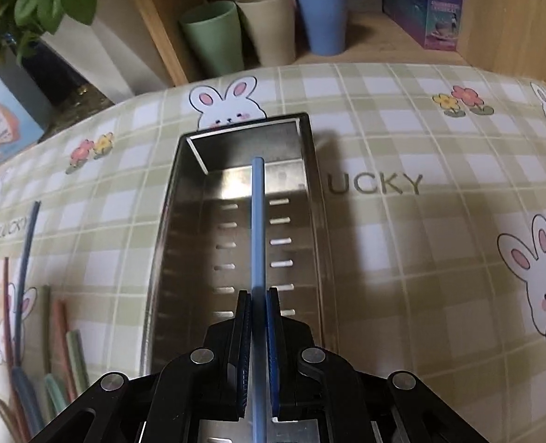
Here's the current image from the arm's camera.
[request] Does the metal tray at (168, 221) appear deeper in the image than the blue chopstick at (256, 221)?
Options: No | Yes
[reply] Yes
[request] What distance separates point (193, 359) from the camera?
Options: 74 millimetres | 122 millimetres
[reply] 74 millimetres
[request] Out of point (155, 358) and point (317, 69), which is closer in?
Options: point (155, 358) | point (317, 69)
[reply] point (155, 358)
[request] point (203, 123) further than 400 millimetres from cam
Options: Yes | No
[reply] No
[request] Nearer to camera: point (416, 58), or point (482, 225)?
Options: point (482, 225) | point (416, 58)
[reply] point (482, 225)
